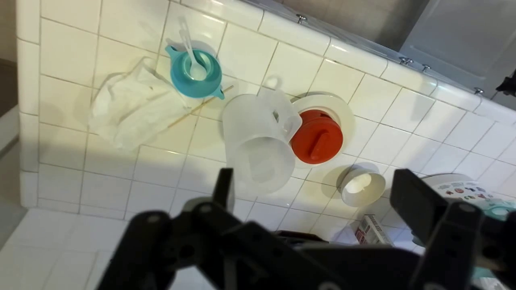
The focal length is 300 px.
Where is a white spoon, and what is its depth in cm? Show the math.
Position in the image: (198, 71)
Opposite edges: (179, 33), (201, 80)
Size in the image = √((201 − 179)² + (80 − 33)²) = 52 px
True size ≈ 9.9 cm
Distance = focal length × true size / size in the image = 300 × 9.9 / 52 = 57.1 cm
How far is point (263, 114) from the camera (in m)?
0.57
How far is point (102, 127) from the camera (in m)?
0.62
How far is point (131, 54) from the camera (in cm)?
58.7
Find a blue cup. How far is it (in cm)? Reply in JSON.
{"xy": [196, 89], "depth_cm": 60.9}
